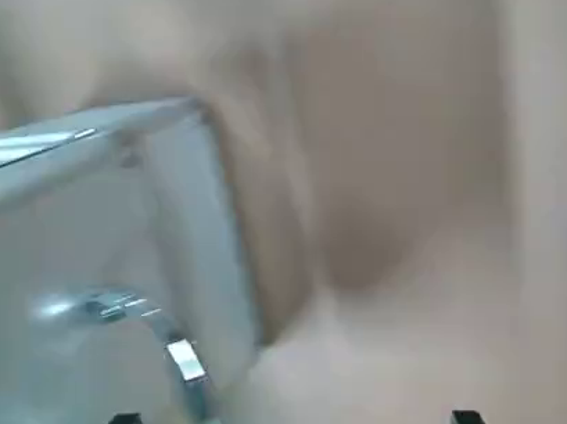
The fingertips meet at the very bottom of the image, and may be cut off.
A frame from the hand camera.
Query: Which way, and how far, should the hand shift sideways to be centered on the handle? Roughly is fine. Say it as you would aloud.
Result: left thirteen centimetres
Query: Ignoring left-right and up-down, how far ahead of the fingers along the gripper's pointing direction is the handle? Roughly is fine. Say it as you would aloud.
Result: sixteen centimetres
